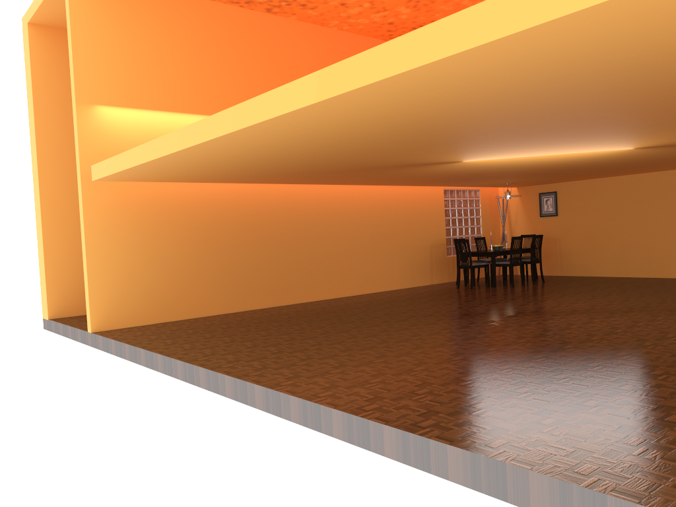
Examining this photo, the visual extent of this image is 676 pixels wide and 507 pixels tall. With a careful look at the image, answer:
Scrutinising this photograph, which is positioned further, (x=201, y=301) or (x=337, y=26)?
(x=337, y=26)

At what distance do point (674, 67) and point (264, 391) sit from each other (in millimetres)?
2988

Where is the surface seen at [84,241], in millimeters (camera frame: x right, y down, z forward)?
(-2927, -141, 6768)

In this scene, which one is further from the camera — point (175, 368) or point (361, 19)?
point (361, 19)

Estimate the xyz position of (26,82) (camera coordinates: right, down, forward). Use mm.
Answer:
(-4510, -2482, 8482)

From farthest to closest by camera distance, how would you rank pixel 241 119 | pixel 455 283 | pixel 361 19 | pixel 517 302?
pixel 455 283
pixel 361 19
pixel 517 302
pixel 241 119

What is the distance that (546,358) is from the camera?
13.9ft

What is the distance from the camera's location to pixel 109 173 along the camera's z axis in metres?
5.95

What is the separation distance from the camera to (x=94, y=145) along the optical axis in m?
6.85

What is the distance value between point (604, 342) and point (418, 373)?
1.72 metres

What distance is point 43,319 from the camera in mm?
8577

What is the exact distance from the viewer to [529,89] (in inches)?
126

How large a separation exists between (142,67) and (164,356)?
3.91 metres

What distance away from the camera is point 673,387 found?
334 cm

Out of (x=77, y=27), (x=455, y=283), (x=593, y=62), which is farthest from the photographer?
(x=455, y=283)

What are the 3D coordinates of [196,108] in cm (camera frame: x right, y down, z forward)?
(-185, -190, 766)

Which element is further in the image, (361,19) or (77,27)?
(361,19)

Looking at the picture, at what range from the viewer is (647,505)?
6.52ft

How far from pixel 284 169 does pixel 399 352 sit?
2.54 meters

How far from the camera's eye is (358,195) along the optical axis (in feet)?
30.9

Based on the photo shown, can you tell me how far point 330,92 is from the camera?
10.3 feet

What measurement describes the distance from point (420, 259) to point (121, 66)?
5.73 metres

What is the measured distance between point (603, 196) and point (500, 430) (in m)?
8.46
